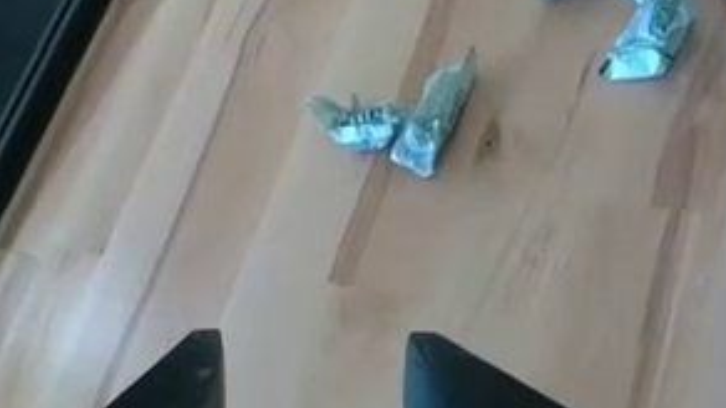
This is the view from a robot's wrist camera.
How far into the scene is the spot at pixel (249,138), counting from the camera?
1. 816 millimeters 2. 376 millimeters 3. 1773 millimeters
2

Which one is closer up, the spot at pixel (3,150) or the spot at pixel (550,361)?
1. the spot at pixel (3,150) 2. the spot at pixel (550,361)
2

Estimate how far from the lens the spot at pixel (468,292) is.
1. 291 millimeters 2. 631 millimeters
1

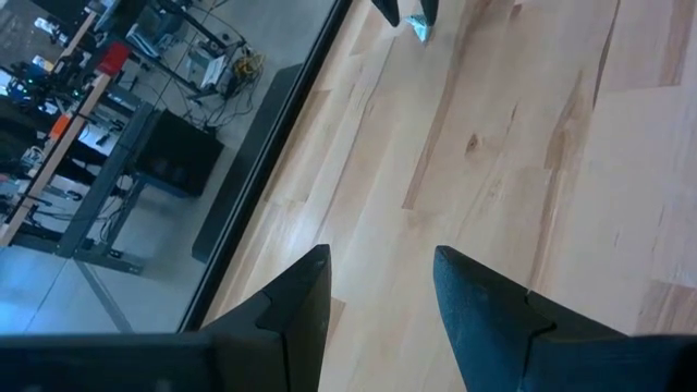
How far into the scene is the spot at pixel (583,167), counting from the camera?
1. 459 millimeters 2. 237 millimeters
2

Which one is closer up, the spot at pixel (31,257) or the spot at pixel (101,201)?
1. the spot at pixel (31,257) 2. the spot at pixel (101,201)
2

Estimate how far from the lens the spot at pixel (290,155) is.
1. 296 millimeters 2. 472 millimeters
2

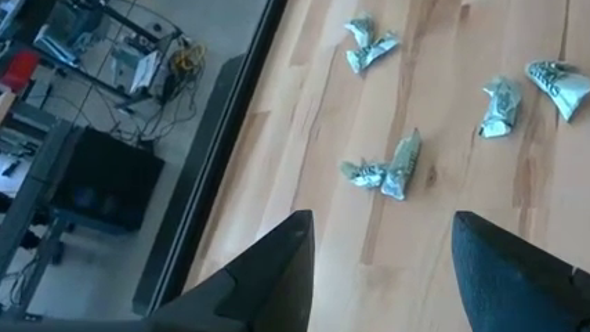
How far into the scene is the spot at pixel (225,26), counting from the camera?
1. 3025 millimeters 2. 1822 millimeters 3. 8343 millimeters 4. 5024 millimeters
1

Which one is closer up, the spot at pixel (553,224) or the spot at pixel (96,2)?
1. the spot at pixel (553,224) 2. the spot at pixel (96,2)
1

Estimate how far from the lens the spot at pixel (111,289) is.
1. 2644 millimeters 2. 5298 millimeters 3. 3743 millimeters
1

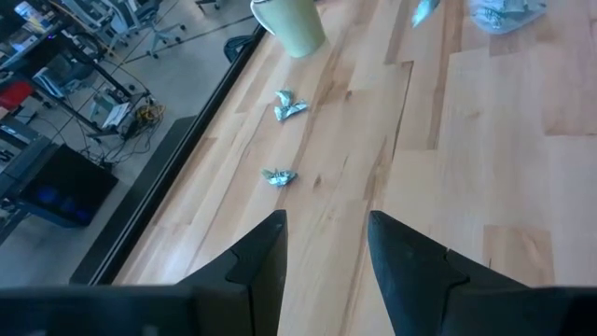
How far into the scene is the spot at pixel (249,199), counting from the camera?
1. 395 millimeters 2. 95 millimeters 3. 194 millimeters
1

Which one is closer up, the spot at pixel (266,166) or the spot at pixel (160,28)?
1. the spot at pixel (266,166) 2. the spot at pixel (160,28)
1

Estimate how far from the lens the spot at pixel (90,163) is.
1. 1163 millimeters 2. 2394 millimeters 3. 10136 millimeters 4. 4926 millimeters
2

